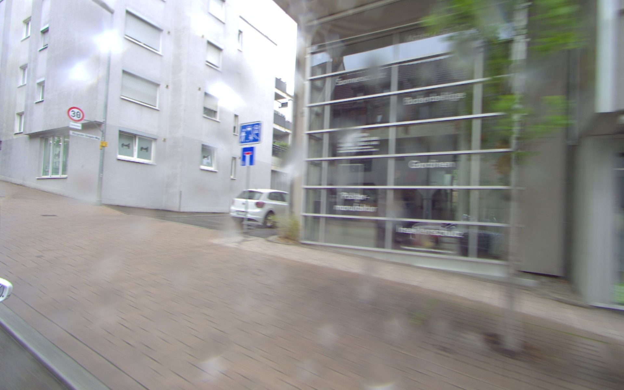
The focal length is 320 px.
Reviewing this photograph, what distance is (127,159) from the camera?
1530 centimetres

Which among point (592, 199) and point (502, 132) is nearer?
point (502, 132)

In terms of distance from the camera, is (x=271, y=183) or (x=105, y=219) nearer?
(x=105, y=219)

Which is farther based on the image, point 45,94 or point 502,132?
point 45,94

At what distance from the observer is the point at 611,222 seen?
5.23m

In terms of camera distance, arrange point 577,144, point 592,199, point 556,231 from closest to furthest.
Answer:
point 592,199 < point 577,144 < point 556,231

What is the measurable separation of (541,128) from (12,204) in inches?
593

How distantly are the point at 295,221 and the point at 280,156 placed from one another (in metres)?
17.7

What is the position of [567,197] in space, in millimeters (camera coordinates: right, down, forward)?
(5078, -129, 6409)

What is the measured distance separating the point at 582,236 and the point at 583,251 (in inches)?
11.9

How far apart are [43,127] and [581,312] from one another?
72.5 ft

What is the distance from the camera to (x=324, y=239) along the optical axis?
836 centimetres

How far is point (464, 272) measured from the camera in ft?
21.6

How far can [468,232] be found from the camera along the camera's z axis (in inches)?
342

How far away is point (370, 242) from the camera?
27.8ft

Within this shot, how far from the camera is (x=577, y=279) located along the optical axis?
603 cm

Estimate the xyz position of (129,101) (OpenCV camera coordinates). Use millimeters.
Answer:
(-8667, -4624, 15110)

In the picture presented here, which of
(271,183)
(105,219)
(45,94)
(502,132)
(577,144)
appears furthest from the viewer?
(271,183)

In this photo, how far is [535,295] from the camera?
566 centimetres

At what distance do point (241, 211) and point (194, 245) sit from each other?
468 centimetres

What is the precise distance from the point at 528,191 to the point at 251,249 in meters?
6.27

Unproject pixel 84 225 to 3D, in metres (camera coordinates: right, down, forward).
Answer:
(-6.42, 0.57, 8.98)

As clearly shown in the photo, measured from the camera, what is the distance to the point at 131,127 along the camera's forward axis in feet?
50.1
